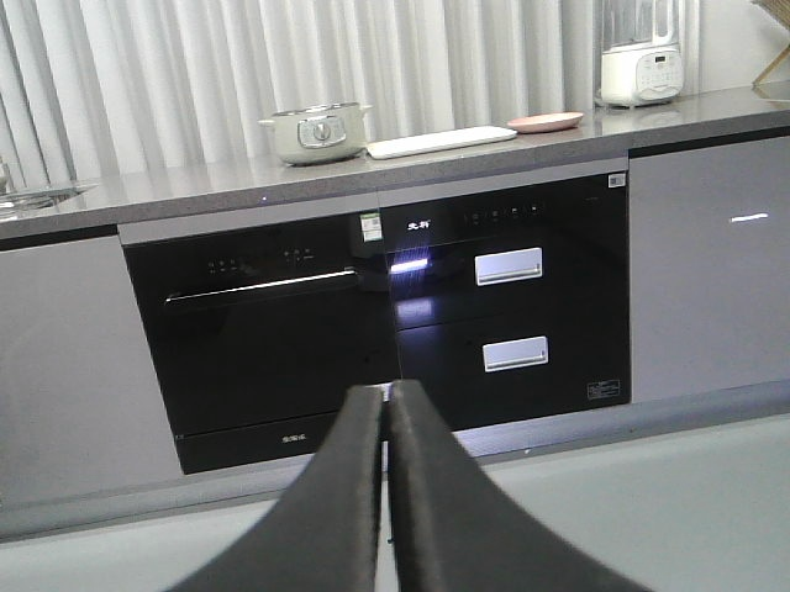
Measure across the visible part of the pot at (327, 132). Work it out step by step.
Actual span ~ 23.0 cm
Edge pixels: (274, 139), (363, 128)
Span in pixels = sqrt((363 - 274)**2 + (139 - 128)**2) = 90 px
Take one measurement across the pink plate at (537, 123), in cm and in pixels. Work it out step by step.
Actual span ~ 17.2 cm
Edge pixels: (510, 127), (580, 119)
Span in pixels = sqrt((580 - 510)**2 + (127 - 119)**2) = 70 px
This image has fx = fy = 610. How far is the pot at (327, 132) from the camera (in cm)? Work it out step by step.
Distance from the camera = focal length * actual span / span in pixels = 610 * 23.0 / 90 = 155.9 cm
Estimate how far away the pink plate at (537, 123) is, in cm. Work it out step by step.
Distance from the camera = focal length * actual span / span in pixels = 610 * 17.2 / 70 = 149.9 cm
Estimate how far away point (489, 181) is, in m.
1.401
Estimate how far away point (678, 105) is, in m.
1.738
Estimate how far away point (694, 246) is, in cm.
148.9
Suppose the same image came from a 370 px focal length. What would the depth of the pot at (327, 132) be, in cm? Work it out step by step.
Distance from the camera = focal length * actual span / span in pixels = 370 * 23.0 / 90 = 94.6 cm
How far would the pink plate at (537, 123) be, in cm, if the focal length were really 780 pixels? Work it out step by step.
Distance from the camera = focal length * actual span / span in pixels = 780 * 17.2 / 70 = 191.7 cm
